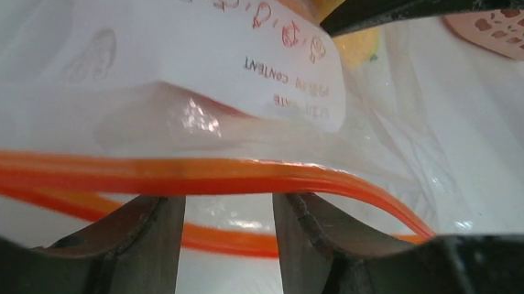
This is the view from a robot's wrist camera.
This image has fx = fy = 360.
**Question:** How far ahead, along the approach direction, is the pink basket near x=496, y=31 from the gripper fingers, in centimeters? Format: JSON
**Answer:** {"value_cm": 20.6}

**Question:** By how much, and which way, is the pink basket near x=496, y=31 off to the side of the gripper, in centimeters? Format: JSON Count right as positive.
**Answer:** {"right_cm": 25.5}

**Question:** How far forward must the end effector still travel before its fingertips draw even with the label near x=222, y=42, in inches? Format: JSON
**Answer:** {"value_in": 0.9}

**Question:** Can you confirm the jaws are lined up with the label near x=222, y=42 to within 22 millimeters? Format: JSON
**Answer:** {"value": false}

